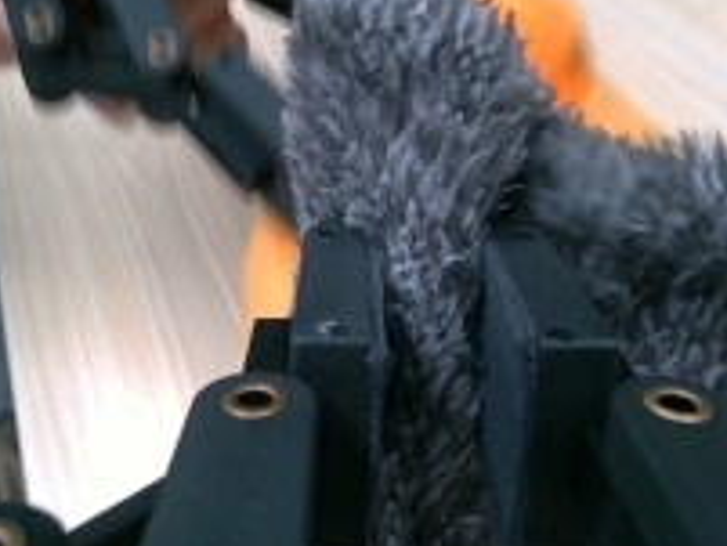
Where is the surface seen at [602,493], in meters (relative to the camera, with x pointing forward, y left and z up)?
(0.071, -0.021, -0.019)

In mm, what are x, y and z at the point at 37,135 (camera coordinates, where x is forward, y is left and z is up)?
(372, 158, 67)

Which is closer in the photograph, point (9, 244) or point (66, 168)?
point (9, 244)

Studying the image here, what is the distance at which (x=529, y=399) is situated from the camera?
2.78 inches

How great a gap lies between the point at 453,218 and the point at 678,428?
0.034 metres

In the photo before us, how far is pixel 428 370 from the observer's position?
0.286ft

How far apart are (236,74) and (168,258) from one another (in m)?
0.175

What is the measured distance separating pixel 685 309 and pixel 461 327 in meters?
0.030

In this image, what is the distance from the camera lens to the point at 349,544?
7.7 cm

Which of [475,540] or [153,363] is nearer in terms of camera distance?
[475,540]

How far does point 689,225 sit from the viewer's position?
0.311 feet

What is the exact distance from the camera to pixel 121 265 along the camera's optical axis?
30.8cm

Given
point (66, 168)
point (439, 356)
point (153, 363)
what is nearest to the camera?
point (439, 356)

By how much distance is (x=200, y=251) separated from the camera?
306 mm

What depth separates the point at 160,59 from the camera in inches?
5.58

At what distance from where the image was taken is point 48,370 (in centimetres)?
27.9

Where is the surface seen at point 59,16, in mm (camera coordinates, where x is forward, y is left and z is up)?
(143, 57, 48)

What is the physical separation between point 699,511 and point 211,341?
0.234 m

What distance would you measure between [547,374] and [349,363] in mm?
17

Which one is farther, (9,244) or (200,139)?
(9,244)

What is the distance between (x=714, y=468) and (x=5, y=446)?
1.207 ft

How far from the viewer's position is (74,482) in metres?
0.248

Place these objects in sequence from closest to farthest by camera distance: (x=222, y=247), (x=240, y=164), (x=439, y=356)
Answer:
(x=439, y=356) < (x=240, y=164) < (x=222, y=247)
